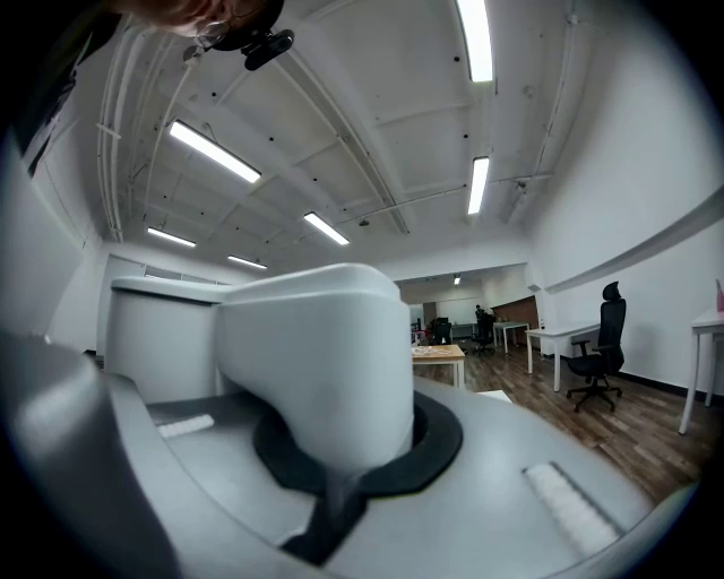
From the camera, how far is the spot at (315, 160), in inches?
88.9
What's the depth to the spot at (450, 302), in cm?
534.5
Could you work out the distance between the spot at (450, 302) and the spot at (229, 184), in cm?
667.5
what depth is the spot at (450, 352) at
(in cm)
156.5
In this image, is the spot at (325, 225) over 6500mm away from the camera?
no
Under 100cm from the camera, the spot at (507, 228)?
no
